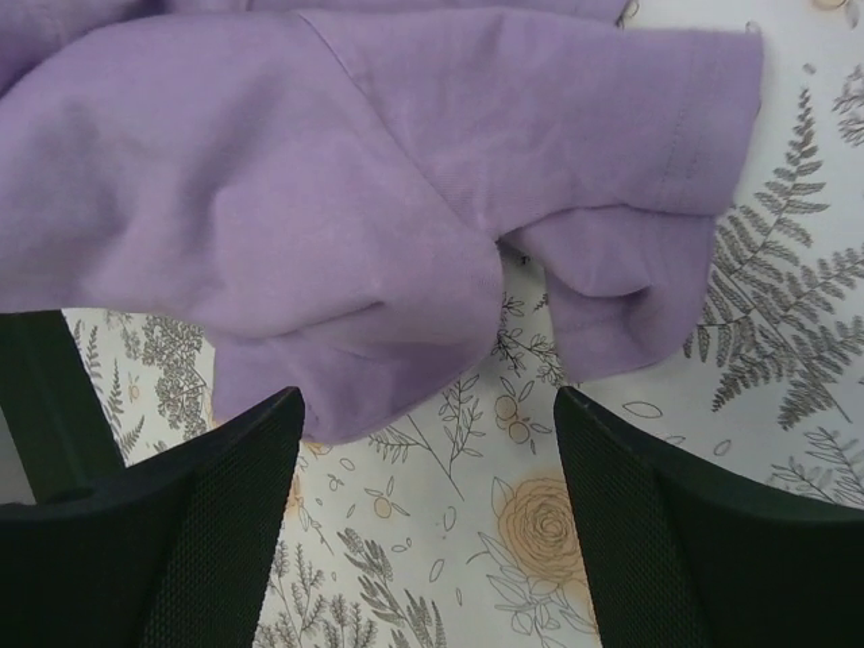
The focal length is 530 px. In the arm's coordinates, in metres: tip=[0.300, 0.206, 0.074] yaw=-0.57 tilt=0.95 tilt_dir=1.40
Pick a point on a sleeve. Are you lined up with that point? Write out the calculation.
Sleeve: at (532, 115)
Spot straight below the gripper: (506, 376)
Gap right in the picture ≈ 0.023 m
Gap up in the picture ≈ 0.080 m
Picture right, in the arm's axes = (cos(yaw), sin(yaw)) = (cos(-0.57), sin(-0.57)) = (0.842, -0.540)
Picture up, in the arm's axes = (-sin(yaw), cos(yaw)) = (0.540, 0.842)
Move = gap right × picture right + gap up × picture up = 0.023 × (0.842, -0.540) + 0.080 × (0.540, 0.842) = (0.063, 0.055) m
Goal = tip + move = (0.300, 0.206) + (0.063, 0.055) = (0.363, 0.261) m
Distance to move = √(0.063² + 0.055²) = 0.084 m
Lined up (within 0.02 m)? 0.084 ≥ 0.02, so no
